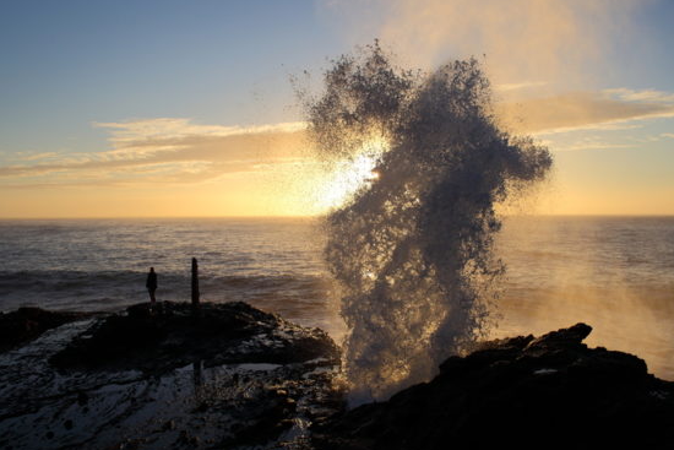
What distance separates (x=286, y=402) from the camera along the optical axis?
1036cm

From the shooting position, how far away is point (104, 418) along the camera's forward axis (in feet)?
32.8

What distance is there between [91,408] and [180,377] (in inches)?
92.1

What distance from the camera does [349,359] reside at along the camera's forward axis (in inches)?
451

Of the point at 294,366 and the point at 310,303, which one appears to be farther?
the point at 310,303

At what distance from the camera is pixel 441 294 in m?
11.3

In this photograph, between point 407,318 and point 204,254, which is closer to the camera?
point 407,318

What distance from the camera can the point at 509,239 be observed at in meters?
63.5

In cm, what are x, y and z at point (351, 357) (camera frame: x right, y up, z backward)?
(36, -321, -1145)

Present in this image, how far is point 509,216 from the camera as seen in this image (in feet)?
39.0

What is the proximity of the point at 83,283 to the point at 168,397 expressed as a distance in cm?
2654

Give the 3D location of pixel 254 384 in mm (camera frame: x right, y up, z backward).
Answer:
(-2029, -3958, -11853)

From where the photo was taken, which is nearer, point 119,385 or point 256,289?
point 119,385

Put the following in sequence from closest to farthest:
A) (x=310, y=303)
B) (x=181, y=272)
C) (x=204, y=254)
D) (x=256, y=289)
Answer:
1. (x=310, y=303)
2. (x=256, y=289)
3. (x=181, y=272)
4. (x=204, y=254)

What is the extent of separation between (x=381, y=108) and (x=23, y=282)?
3172 centimetres

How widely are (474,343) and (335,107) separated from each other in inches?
280

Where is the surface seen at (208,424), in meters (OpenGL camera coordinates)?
(-2.53, -3.98, -9.52)

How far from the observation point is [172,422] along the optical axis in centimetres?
968

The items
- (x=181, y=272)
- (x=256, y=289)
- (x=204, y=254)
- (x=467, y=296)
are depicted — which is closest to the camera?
(x=467, y=296)

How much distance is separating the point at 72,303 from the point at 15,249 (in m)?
42.4

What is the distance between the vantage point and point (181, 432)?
920 centimetres

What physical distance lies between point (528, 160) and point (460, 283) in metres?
3.53

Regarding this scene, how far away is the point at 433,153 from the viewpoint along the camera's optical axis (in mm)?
11641
